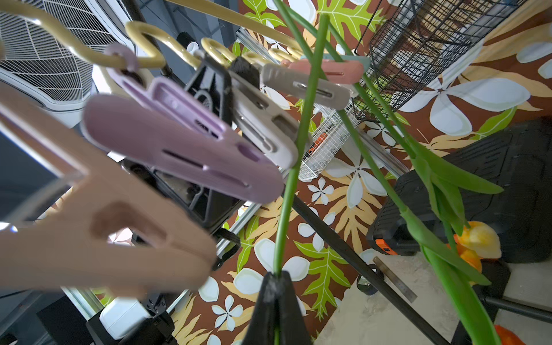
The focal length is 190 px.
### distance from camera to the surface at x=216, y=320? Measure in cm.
63 cm

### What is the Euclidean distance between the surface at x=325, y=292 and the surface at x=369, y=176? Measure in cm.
43 cm

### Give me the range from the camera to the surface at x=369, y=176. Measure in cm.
77 cm

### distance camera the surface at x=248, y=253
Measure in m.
0.68 m

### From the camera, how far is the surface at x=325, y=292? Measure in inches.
26 in

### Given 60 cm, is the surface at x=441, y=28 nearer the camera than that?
yes

